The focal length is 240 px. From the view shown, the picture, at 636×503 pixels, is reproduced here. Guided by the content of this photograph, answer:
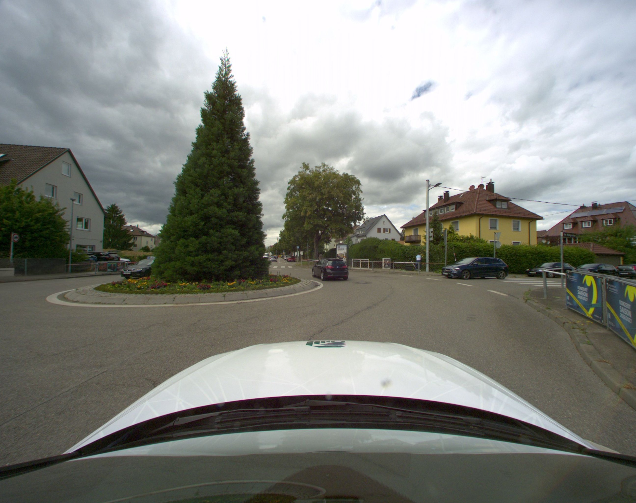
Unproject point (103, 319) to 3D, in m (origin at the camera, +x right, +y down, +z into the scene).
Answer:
(-5.32, 1.65, 5.79)

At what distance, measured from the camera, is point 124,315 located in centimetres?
606

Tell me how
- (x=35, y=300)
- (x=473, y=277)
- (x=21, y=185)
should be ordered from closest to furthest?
(x=35, y=300), (x=473, y=277), (x=21, y=185)

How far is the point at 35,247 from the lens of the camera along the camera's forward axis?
18.1 metres

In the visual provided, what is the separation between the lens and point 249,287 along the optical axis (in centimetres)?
1008

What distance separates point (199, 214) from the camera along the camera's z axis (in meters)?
10.8

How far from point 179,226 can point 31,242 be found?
17168mm

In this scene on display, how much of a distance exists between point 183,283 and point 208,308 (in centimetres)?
397

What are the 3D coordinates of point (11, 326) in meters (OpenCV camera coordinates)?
(-6.95, 1.69, 5.32)

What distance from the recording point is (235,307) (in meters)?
7.17

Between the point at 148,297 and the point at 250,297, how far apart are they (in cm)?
319

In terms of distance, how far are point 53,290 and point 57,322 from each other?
26.9 ft

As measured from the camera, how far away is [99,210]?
1176 inches

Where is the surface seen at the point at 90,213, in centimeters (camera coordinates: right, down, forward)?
(-2784, -434, 2855)

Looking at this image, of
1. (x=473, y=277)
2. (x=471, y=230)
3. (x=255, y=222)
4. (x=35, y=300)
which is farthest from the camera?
(x=471, y=230)

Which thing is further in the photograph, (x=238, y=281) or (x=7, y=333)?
(x=238, y=281)

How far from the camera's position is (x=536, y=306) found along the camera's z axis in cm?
670

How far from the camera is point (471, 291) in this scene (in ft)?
33.9

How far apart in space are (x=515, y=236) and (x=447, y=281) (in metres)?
24.7

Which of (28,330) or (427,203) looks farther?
(427,203)

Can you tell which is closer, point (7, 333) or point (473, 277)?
point (7, 333)

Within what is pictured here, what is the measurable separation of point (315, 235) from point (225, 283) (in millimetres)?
26927

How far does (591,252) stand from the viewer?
83.3 ft
